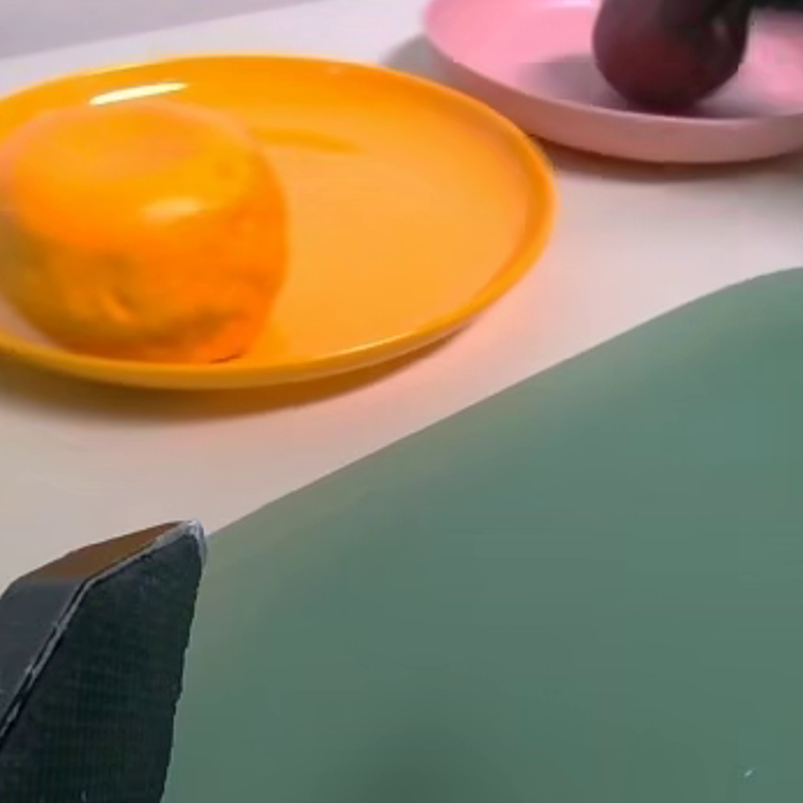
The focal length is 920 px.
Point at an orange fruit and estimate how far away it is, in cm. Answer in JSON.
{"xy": [133, 225], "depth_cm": 20.8}
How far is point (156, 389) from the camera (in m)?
0.24
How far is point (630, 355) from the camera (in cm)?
25.6
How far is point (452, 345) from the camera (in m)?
0.26
